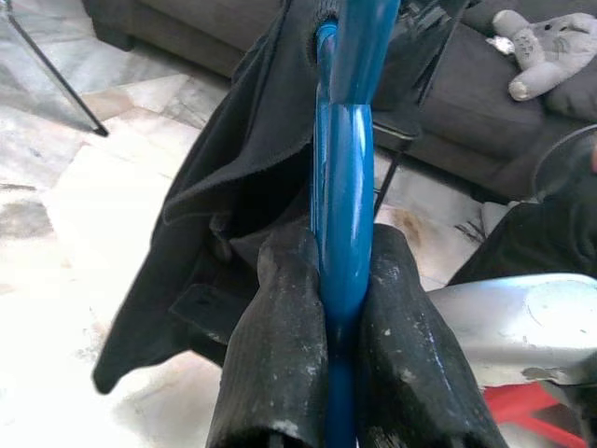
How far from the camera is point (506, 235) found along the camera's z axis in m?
0.71

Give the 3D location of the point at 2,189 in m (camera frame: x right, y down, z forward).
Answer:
(-0.699, -0.081, 0.869)

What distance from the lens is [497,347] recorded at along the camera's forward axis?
0.29m

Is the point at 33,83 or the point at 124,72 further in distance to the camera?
the point at 124,72

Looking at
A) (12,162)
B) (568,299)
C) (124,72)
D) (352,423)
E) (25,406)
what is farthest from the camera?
(124,72)

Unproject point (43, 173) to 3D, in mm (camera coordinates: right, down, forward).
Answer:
(-642, -128, 926)

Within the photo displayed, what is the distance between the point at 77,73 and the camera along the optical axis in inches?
46.80

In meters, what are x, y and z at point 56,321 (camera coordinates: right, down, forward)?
(-0.483, 0.192, 0.734)

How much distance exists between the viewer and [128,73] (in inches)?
49.62

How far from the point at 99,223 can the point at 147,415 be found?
0.46m

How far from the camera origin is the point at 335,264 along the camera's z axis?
2.70 inches

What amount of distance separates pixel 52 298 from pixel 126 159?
1.420 feet

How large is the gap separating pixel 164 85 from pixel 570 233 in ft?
4.05

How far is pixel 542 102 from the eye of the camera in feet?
3.79

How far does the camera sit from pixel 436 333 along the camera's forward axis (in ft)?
0.20

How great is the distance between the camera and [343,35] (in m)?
0.06

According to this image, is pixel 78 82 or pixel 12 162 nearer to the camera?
pixel 12 162

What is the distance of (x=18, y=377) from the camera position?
25.95 inches

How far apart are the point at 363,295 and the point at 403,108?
89.2cm

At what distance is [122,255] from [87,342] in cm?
20.8

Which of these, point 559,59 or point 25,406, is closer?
point 25,406

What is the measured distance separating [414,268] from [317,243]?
0.068 ft

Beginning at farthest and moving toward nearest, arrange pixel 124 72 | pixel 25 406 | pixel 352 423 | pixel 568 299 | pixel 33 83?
pixel 124 72 > pixel 33 83 > pixel 25 406 > pixel 568 299 > pixel 352 423
